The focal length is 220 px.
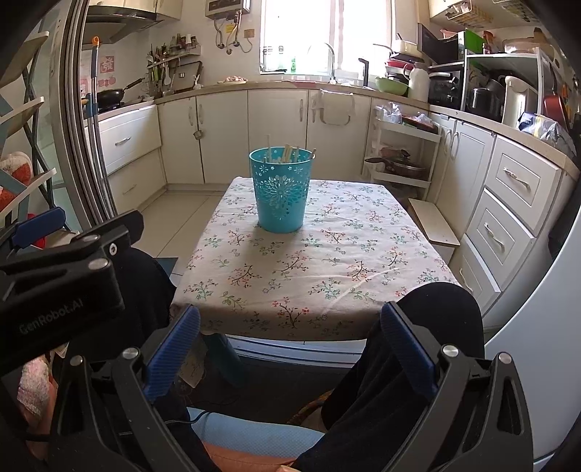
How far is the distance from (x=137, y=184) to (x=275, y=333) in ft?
4.858

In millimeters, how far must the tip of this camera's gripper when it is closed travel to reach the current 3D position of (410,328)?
69

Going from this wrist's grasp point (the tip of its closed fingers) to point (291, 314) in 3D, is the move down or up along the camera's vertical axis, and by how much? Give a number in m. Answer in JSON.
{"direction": "down", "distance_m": 0.065}

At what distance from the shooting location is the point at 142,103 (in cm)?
102.3

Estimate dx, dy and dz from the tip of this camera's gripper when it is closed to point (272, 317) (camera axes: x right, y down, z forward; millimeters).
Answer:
(-28, 71, 182)

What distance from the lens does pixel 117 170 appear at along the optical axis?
3.303ft

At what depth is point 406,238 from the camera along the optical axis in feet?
1.520

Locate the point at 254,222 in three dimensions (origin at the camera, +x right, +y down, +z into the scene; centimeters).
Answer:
(-8.4, -4.7, 50.5)

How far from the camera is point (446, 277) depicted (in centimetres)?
35.7

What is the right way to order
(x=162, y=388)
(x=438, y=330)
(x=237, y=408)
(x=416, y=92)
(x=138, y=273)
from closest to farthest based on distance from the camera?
(x=162, y=388) < (x=438, y=330) < (x=138, y=273) < (x=237, y=408) < (x=416, y=92)

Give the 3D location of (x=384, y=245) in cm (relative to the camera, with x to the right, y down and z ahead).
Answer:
(19.8, 0.4, 44.8)

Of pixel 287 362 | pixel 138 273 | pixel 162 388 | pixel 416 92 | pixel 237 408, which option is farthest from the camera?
pixel 416 92

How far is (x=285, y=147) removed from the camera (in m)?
0.468

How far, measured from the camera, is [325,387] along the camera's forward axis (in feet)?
1.905

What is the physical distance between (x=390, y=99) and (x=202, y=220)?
134.2 centimetres

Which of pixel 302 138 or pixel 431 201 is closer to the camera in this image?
pixel 431 201

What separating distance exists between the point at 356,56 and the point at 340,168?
1.060 metres

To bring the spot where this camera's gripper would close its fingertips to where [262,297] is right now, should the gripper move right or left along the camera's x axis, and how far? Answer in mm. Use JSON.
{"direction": "left", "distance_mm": 44}

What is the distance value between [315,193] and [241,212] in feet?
0.733

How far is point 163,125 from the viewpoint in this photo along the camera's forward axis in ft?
4.146

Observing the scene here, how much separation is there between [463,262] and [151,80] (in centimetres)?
257.1

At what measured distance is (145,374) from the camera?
0.058 metres

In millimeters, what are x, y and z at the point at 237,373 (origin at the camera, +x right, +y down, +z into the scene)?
(-151, 364, 537)

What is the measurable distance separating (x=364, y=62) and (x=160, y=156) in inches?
66.39

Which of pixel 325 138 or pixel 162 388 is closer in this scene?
pixel 162 388

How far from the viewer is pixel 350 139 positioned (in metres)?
1.210

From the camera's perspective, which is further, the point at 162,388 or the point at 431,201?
the point at 431,201
